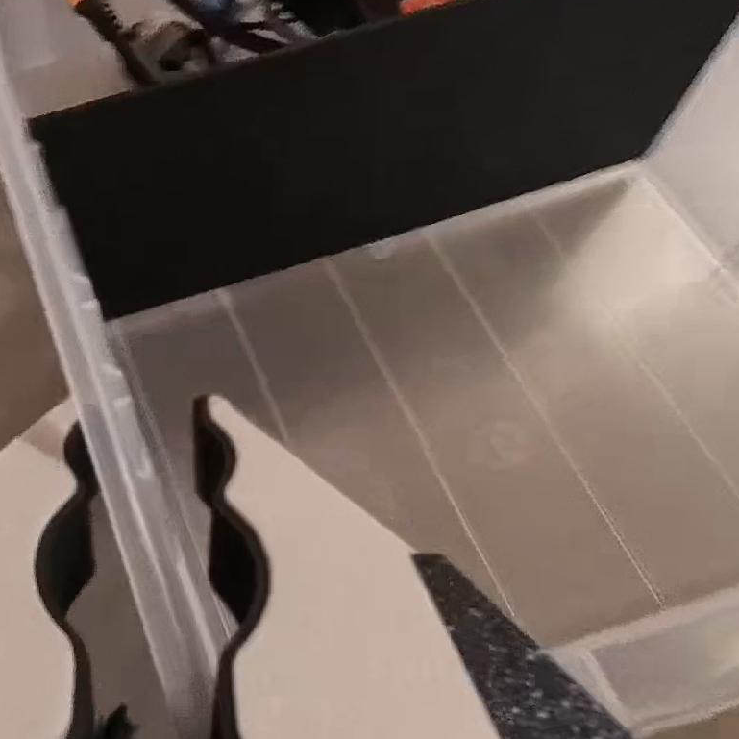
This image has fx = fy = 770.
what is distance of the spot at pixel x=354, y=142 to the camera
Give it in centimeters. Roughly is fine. 21 centimeters
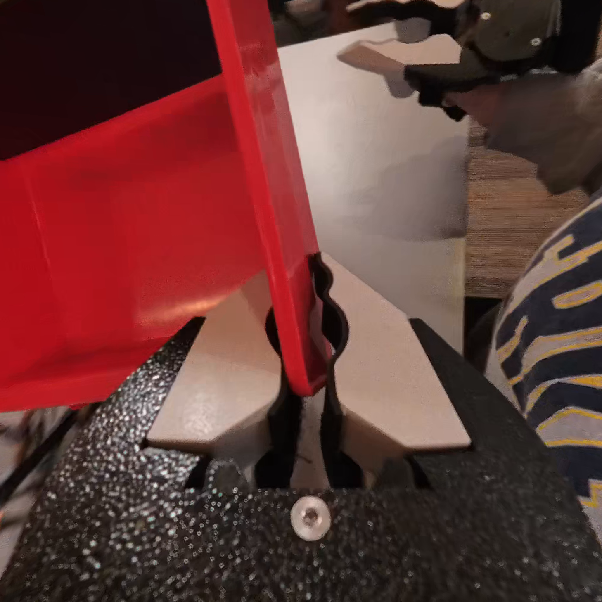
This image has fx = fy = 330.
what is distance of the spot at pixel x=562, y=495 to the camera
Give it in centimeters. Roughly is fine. 6 centimeters
